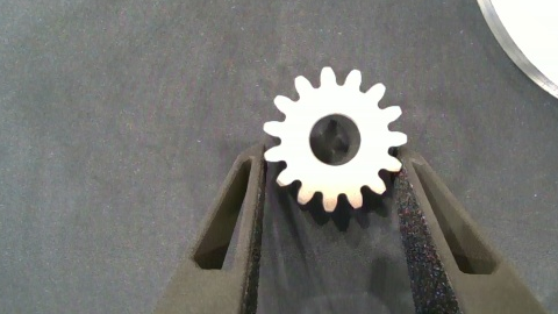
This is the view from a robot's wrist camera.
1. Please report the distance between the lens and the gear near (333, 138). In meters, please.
0.13
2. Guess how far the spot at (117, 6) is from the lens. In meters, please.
0.14
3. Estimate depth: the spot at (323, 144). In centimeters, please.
13
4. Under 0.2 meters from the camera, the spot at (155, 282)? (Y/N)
Y.
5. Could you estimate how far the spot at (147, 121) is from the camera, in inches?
5
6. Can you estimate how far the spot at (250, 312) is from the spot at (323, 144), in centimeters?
7
